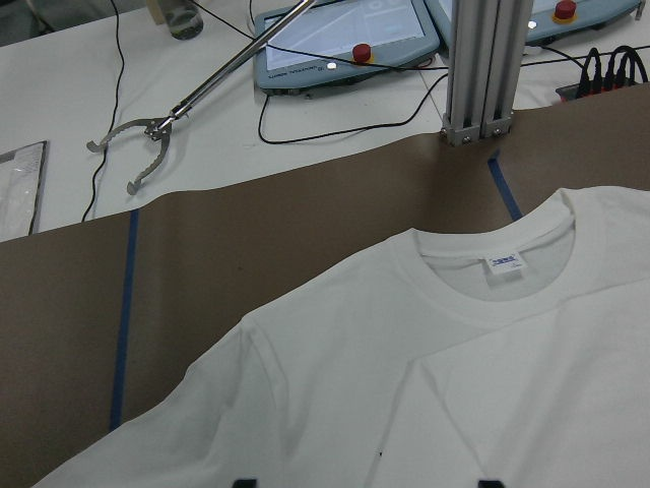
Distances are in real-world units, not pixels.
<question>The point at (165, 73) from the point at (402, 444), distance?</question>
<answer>79 centimeters</answer>
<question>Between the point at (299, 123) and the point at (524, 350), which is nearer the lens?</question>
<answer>the point at (524, 350)</answer>
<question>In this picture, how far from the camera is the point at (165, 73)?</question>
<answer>88 centimeters</answer>
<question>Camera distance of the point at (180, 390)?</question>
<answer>42 centimeters</answer>
